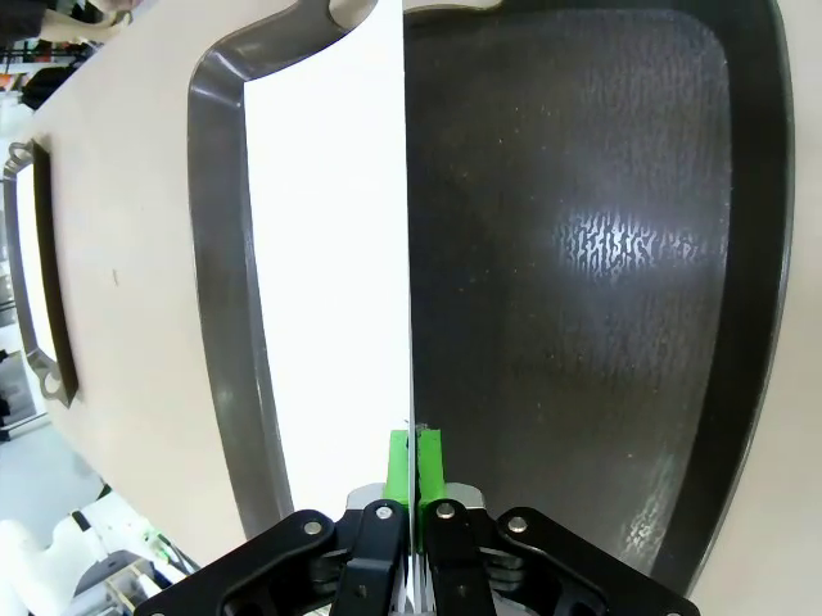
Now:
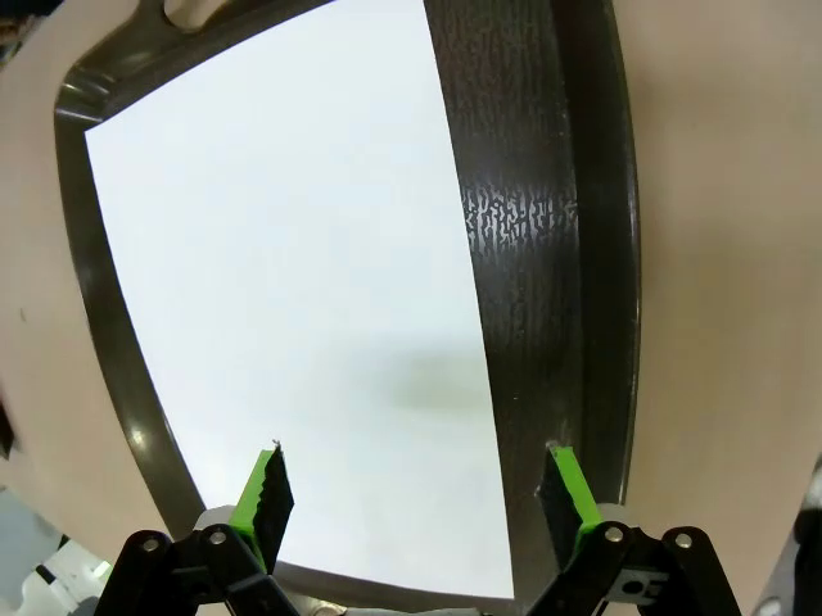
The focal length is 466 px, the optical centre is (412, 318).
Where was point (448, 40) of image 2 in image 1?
[626, 99]
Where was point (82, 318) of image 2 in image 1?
[185, 292]
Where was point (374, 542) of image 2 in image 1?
hidden
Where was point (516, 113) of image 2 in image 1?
[681, 184]
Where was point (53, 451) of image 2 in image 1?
[121, 409]
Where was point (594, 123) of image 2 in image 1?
[749, 208]
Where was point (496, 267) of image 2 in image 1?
[637, 326]
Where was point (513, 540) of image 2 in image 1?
hidden
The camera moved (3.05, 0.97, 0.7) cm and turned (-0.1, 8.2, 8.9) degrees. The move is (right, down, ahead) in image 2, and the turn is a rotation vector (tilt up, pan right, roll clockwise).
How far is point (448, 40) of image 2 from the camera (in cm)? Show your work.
Same point in image 1: (626, 99)
Lens distortion: too large to triangulate
Estimated depth ≈ 14.5 cm
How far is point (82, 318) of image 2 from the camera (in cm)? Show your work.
Same point in image 1: (185, 292)
Lens distortion: too large to triangulate
Estimated depth ≈ 28.8 cm
